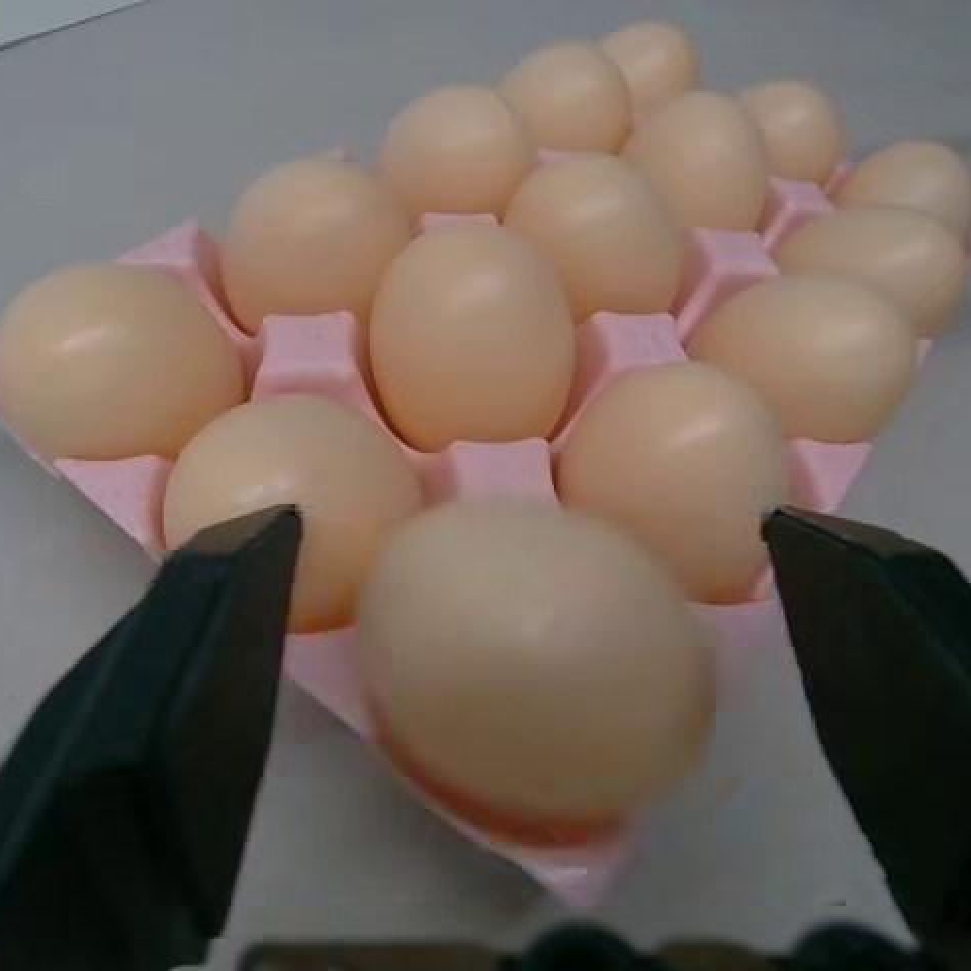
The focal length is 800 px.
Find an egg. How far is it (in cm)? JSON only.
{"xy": [537, 656], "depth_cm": 9.5}
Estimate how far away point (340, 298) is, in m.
0.149
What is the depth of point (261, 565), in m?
0.090
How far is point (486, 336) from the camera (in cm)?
13.5
